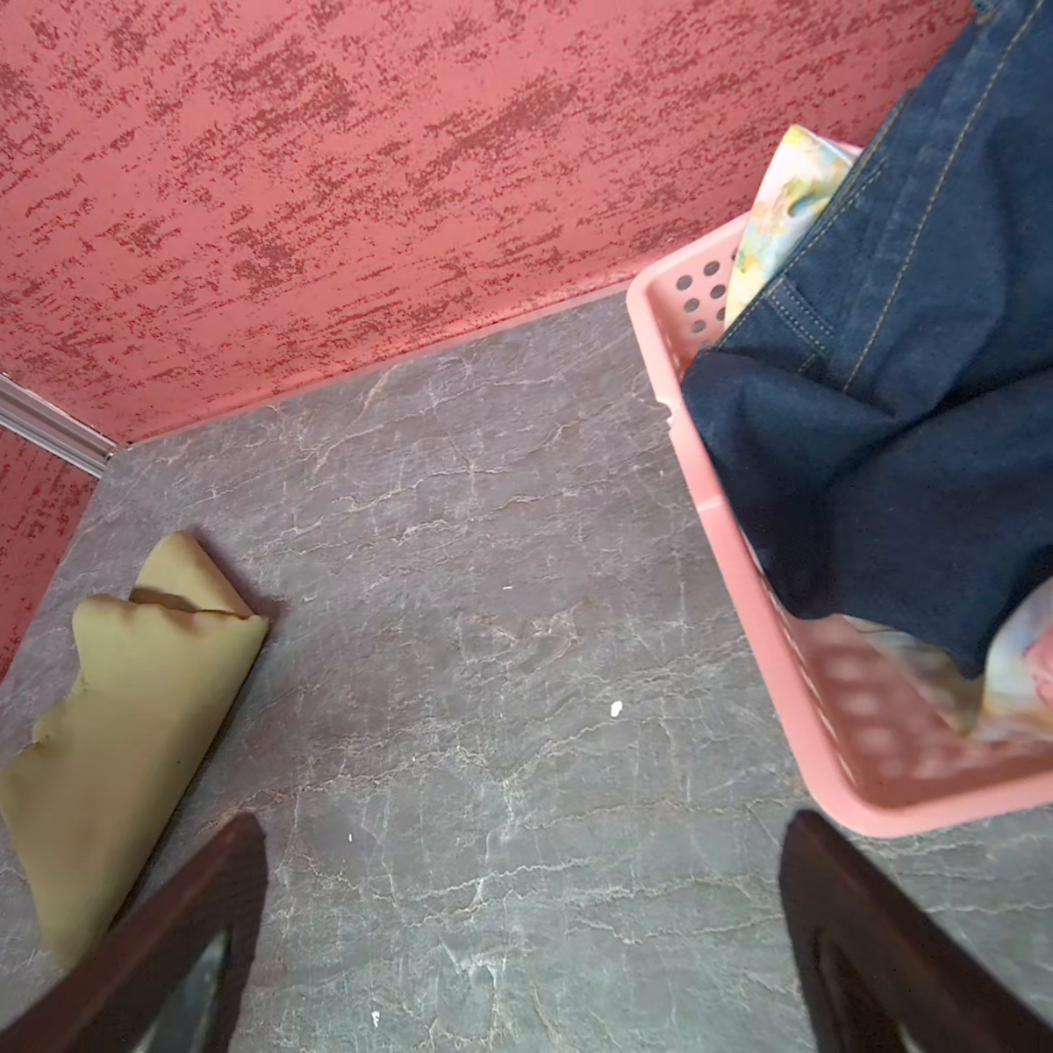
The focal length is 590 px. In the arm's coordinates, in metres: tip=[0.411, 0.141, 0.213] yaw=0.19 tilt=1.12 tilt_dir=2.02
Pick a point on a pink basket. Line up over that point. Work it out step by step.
Pink basket: pixel (896, 777)
Going straight down, the gripper lands at: (749, 909)
Error right in the picture ≈ 0.065 m
Error up in the picture ≈ 0.041 m
Picture right, in the arm's axes = (cos(yaw), sin(yaw)) = (cos(0.19), sin(0.19)) = (0.982, 0.189)
Picture up, in the arm's axes = (-sin(yaw), cos(yaw)) = (-0.189, 0.982)
Move = error right × picture right + error up × picture up = 0.065 × (0.982, 0.189) + 0.041 × (-0.189, 0.982) = (0.056, 0.053) m
Goal = tip + move = (0.411, 0.141) + (0.056, 0.053) = (0.467, 0.194) m
Distance to move = √(0.056² + 0.053²) = 0.077 m
Already lined up (within 0.02 m)? 0.077 ≥ 0.02, so no
